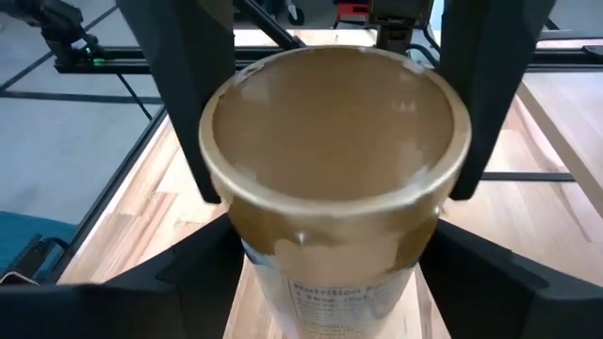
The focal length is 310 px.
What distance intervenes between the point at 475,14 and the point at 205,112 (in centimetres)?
6.3

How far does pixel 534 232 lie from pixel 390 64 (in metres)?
0.340

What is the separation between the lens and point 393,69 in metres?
0.078

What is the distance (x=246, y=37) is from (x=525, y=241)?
0.596m

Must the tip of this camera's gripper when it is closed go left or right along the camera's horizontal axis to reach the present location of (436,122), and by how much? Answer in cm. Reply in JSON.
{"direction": "right", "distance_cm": 1.8}

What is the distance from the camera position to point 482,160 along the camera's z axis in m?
0.071

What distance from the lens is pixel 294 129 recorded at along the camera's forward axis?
7.0cm

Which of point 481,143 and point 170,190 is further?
point 170,190

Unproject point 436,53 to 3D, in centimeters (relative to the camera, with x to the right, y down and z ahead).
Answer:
(22.9, -20.6, 52.0)

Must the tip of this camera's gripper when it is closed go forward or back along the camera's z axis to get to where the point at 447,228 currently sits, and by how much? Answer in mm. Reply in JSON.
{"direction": "back", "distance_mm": 20}

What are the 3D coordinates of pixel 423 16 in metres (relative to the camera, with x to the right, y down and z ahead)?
(0.177, -0.231, 0.445)

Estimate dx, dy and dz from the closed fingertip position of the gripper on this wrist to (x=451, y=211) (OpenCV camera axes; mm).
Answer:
(157, 25, 233)

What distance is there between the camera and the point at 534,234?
318 mm

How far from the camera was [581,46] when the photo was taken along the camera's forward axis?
1.717 feet

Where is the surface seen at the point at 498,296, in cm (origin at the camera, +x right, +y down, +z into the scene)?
(4.3, 2.7, 6.6)

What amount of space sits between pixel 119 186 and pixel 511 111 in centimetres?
56.3

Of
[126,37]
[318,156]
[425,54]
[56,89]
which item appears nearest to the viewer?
[318,156]

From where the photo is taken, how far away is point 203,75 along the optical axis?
0.077 m

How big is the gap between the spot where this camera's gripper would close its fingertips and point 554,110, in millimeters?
221

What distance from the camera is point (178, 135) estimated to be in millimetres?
78

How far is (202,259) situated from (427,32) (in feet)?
1.850

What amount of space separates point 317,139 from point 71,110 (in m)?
2.295

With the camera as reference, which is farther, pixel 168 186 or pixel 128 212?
pixel 168 186

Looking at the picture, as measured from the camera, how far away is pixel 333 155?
0.211ft

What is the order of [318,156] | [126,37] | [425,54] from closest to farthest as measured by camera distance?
[318,156]
[425,54]
[126,37]

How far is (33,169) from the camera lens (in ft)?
4.945

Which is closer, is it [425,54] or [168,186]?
[168,186]
